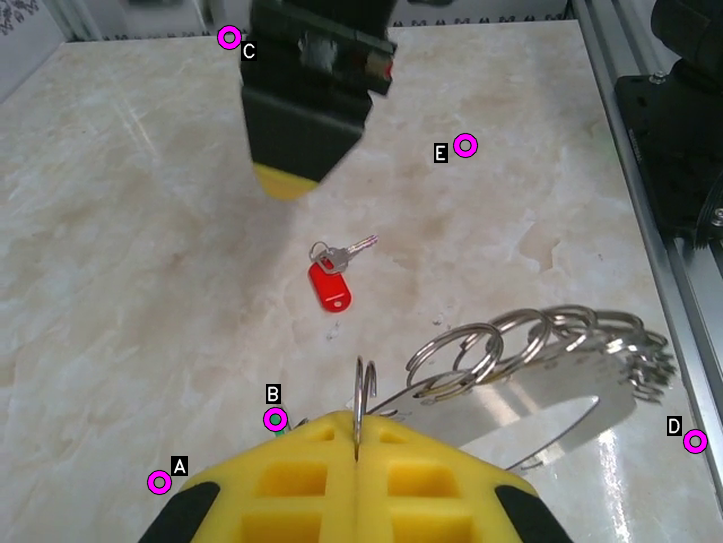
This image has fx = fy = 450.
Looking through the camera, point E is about 0.408 meters away.
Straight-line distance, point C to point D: 0.650 meters.
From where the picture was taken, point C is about 0.596 meters away.
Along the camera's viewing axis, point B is 0.275 meters out.
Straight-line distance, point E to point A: 0.357 meters.
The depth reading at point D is 0.240 meters.
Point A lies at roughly 0.261 meters from the camera.
